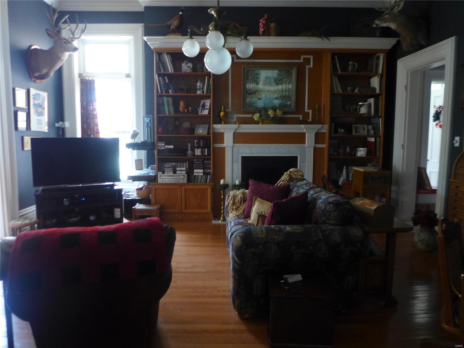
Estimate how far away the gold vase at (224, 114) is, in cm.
485.1
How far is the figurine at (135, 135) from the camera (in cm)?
503.8
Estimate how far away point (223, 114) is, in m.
4.786
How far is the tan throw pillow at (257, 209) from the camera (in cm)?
276.7
